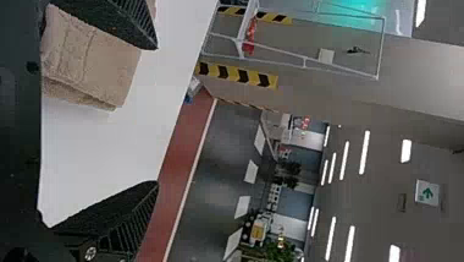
true width of the sign (meters) = 0.24
the sign z-depth (meters) = 2.79
